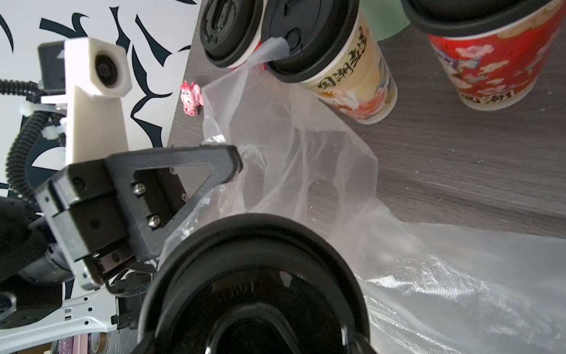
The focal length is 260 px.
Work out how far the spot at 482,218 is from the camera's viewpoint. Looks like 11.0 in.
What's nearer the camera in this picture, the spot at 173,271 or the spot at 481,349? The nearer one is the spot at 173,271.
Quick one: depth of the spot at 554,101? Close to 10.4 in.
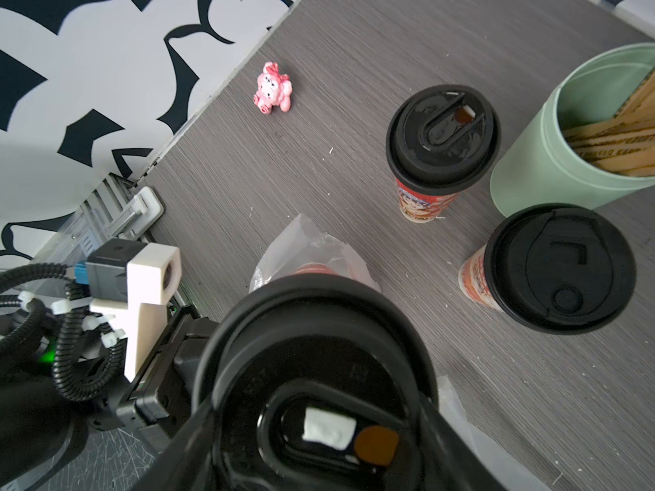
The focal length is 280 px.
Work out how far the spot at 246,302 is from the camera's viewpoint. Looks like 3.5 in.
What's nearer the camera in this picture, the spot at 77,412 or the spot at 519,454? The nearer one is the spot at 77,412.
Quick one: depth of the spot at 527,381? Close to 13.3 in.
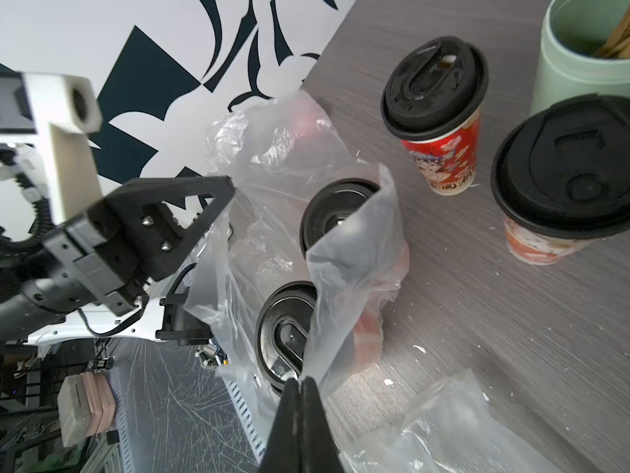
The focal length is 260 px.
Work out how far the spot at 16,101 is from the camera's viewpoint. Looks like 5.5 in.
What's nearer the camera in this picture, the spot at 449,309 or the spot at 186,354? The nearer one is the spot at 449,309.
Quick one: depth of the spot at 137,382? Close to 25.9 in.
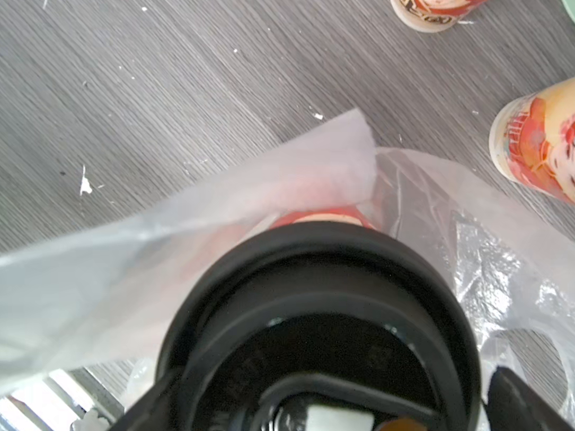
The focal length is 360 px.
Work out how far the spot at 208,108 is from the camera's viewpoint. Looks like 10.3 in.
What's nearer the camera in this picture, the spot at 254,52 or the spot at 184,345? The nearer one is the spot at 184,345.
Quick one: depth of the spot at 35,79? Close to 11.0 in.
